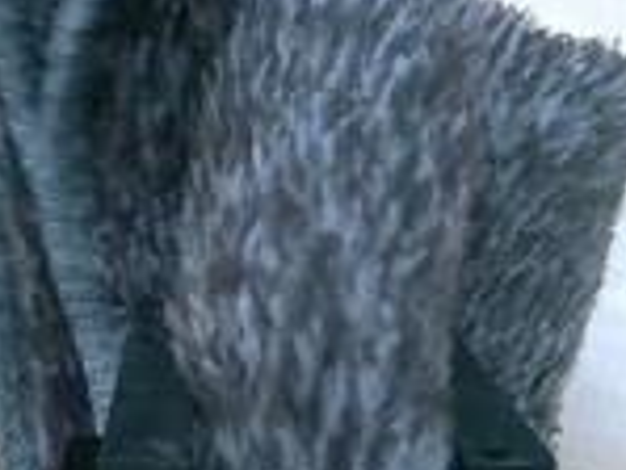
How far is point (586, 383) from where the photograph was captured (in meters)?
0.18

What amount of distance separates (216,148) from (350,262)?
0.056ft

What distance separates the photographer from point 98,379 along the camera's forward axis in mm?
93

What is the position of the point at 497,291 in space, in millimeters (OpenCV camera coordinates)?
(24, 8, 123)

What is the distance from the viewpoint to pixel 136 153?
93mm

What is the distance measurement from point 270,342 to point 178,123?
2.9 cm

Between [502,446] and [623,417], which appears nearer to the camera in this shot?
[502,446]

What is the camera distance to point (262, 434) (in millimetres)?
73

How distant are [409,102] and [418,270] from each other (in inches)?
0.57

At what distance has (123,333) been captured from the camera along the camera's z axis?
0.305ft

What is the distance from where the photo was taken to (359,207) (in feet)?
0.25

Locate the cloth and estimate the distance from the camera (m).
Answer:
[329,245], 0.076 m

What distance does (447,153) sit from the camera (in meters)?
0.08

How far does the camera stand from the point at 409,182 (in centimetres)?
7.8

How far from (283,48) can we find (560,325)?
6.8cm

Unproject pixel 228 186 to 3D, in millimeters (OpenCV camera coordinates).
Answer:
(-8, -4, 81)
